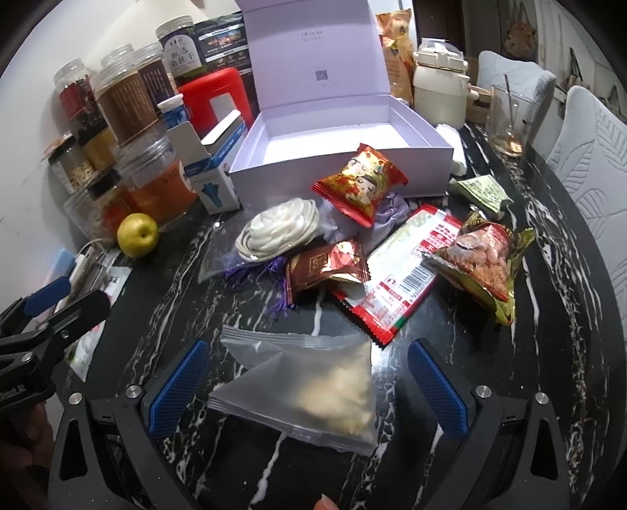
the small blue-and-white carton at column 213, row 183 distance to camera	9.2 inches
closer to camera (the brown sachet at column 327, row 270 vs the frosted zip bag at column 310, row 392)	The frosted zip bag
nearer item, the peanut bag at column 484, row 263 vs the long red-edged wrapper at column 400, row 275	The peanut bag
camera range to the open lilac box at column 287, row 174	8.3 inches
the green packet at column 484, row 192 distance to camera	7.6 inches
range to point column 240, row 104	11.0 inches
the red-and-gold snack packet at column 361, row 183 camera range	6.3 inches
